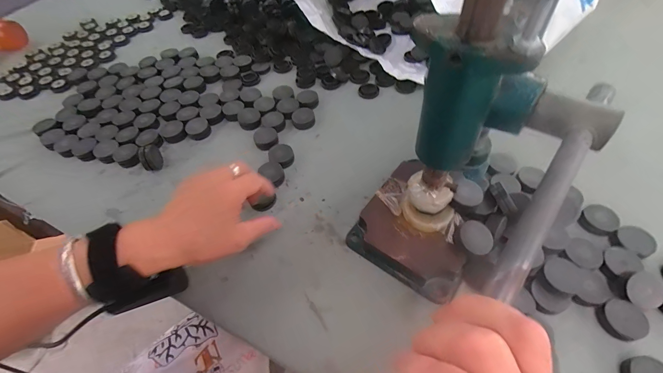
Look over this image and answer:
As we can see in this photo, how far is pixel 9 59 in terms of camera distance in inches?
25.30

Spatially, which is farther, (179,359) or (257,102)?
(257,102)

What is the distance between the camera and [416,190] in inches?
11.66

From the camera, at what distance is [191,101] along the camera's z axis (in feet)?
1.678

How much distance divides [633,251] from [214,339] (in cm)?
45.4

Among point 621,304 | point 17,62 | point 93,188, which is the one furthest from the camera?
point 17,62

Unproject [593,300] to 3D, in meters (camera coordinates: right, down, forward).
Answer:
(0.237, 0.103, 0.287)

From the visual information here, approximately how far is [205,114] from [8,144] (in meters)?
0.298

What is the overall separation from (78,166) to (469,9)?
53.5 centimetres

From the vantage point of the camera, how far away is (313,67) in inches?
21.64

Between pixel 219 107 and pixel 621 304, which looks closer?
pixel 621 304

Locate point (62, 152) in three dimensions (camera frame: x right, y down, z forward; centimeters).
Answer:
(-39.5, -5.0, 46.7)

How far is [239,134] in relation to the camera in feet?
1.545

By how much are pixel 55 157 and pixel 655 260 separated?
75.7cm

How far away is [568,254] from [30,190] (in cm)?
66.4

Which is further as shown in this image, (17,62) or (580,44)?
(17,62)

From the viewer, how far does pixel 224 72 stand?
55.9cm

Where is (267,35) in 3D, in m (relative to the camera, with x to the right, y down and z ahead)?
(-0.123, -0.293, 0.615)

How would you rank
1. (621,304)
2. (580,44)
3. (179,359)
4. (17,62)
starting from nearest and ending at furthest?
(621,304)
(179,359)
(580,44)
(17,62)

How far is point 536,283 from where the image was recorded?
0.299m

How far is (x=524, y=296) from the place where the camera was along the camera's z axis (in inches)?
11.35

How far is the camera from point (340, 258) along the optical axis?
1.137ft

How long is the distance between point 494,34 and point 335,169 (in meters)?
0.268
